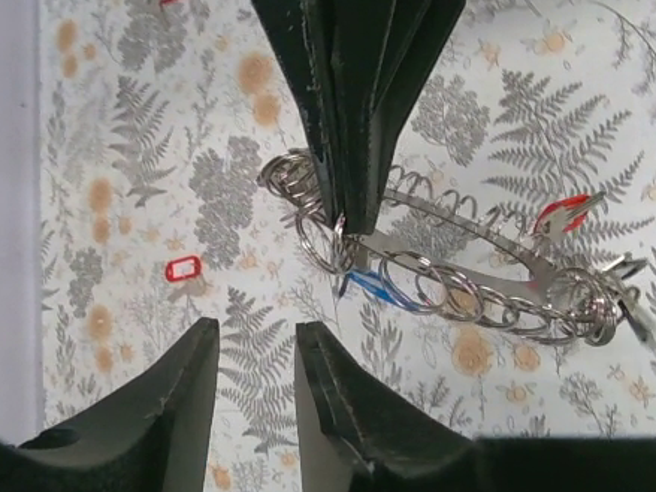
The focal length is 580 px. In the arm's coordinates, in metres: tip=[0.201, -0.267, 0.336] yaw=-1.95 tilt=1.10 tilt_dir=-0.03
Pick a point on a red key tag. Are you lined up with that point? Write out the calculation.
Red key tag: at (189, 266)
Going straight down, the gripper lands at: (506, 329)
Error right in the image ≈ -0.301 m
Error up in the image ≈ 0.062 m
Image right, in the arm's axes = (cos(yaw), sin(yaw)) = (cos(-1.95), sin(-1.95)) = (-0.370, -0.929)
Image up, in the arm's axes = (-sin(yaw), cos(yaw)) = (0.929, -0.370)
Move = error right × image right + error up × image up = -0.301 × (-0.370, -0.929) + 0.062 × (0.929, -0.370) = (0.169, 0.257) m
New position = tip + move = (0.201, -0.267) + (0.169, 0.257) = (0.370, -0.010) m
Length of the move = √(0.169² + 0.257²) = 0.308 m
Lined up (within 0.02 m)? 0.308 ≥ 0.02, so no
